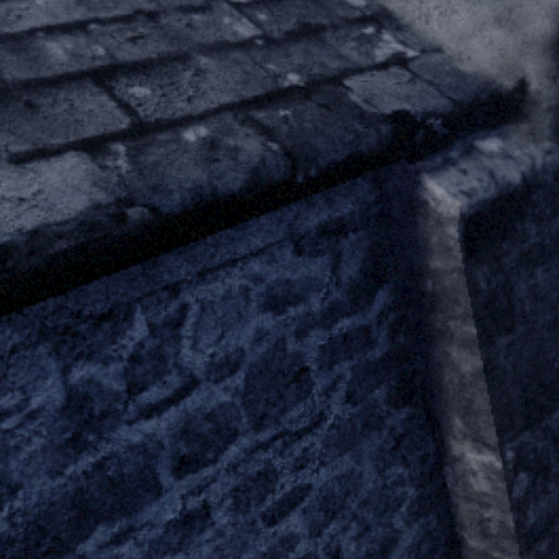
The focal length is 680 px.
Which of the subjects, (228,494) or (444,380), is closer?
(228,494)

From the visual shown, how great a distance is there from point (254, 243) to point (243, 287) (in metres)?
0.18

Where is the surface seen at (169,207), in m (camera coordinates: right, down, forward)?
(-0.34, -0.22, 2.10)

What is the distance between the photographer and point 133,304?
225 centimetres

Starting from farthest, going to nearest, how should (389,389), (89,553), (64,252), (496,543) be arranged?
(496,543), (389,389), (89,553), (64,252)

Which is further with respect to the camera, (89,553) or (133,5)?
(133,5)

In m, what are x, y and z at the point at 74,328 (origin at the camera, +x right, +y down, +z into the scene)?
(-0.64, 0.15, 2.13)

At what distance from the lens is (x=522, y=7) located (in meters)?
3.08

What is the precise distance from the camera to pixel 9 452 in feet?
6.60

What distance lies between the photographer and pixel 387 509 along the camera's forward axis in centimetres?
305

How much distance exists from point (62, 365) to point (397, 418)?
5.26 feet

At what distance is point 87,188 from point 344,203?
1.17 meters

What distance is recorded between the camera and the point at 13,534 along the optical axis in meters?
2.02

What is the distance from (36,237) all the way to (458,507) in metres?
2.47

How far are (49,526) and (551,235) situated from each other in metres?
2.44

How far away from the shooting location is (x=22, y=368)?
203 centimetres

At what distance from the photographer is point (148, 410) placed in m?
2.29

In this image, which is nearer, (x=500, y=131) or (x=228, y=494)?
(x=228, y=494)

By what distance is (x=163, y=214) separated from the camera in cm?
209

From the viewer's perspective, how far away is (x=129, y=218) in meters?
2.01

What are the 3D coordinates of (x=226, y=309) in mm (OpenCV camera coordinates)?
(-190, 111, 2473)

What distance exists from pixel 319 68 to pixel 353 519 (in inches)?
77.1

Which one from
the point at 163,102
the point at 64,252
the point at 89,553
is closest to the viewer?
the point at 64,252
